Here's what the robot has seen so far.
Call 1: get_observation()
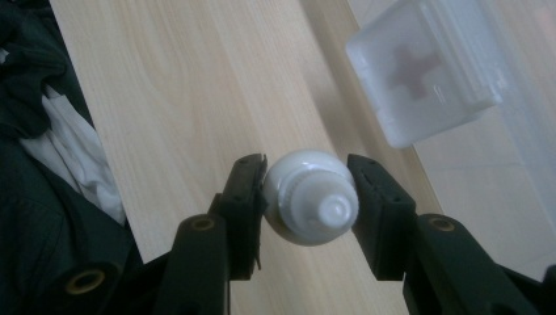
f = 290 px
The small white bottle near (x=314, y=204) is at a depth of 74mm.
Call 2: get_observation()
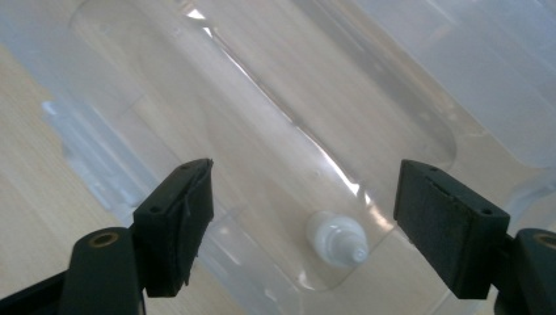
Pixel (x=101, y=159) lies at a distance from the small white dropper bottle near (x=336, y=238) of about 167mm.
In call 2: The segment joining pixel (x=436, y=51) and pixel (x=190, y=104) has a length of 208mm.
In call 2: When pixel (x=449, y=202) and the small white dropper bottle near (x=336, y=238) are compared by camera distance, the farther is the small white dropper bottle near (x=336, y=238).
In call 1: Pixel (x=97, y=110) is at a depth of 208mm.
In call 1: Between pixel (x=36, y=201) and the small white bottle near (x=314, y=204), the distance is 288mm.
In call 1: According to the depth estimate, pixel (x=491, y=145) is 217mm from the camera.
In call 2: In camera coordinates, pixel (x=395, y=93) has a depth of 233mm.
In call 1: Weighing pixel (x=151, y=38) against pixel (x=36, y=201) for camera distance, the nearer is pixel (x=151, y=38).
